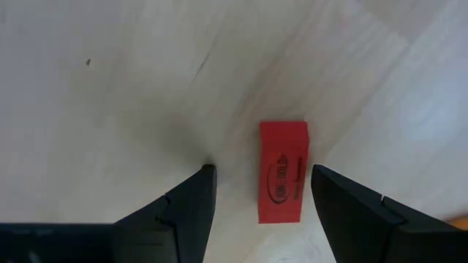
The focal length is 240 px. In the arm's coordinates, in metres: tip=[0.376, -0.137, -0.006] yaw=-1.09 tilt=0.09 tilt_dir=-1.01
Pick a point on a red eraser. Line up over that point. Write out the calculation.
Red eraser: pixel (283, 134)
Going straight down, the gripper lands at: (258, 174)
Offset right in the image ≈ 0.009 m
Offset up in the image ≈ 0.021 m
Image right, in the arm's axes = (cos(yaw), sin(yaw)) = (cos(-1.09), sin(-1.09)) = (0.462, -0.887)
Image up, in the arm's axes = (-sin(yaw), cos(yaw)) = (0.887, 0.462)
Move = offset right × image right + offset up × image up = 0.009 × (0.462, -0.887) + 0.021 × (0.887, 0.462) = (0.023, 0.002) m
Goal = tip + move = (0.376, -0.137) + (0.023, 0.002) = (0.399, -0.135) m
Distance to move = √(0.023² + 0.002²) = 0.023 m
Lined up before the move (within 0.02 m)? 0.023 ≥ 0.02, so no
